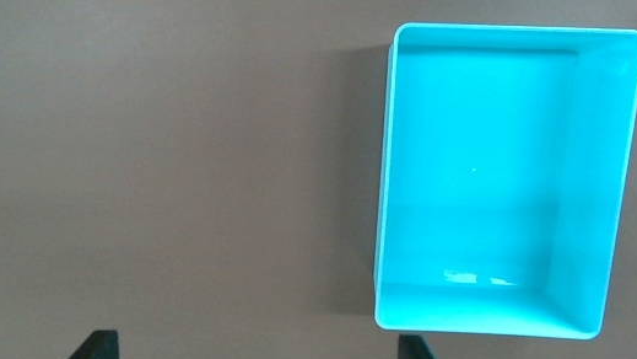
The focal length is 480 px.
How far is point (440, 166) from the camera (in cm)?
58.2
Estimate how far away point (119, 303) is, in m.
0.633
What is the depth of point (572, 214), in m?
0.556
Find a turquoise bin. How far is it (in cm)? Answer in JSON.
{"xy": [509, 121], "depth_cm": 56.8}
